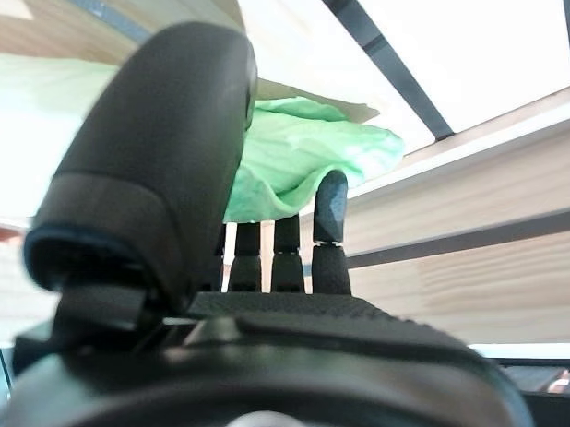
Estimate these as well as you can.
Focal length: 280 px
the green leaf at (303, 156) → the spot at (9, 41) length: 16 centimetres
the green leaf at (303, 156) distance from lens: 15 centimetres
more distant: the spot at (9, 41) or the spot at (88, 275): The spot at (9, 41)
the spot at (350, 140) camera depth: 16 centimetres
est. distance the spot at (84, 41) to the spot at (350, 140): 14 centimetres
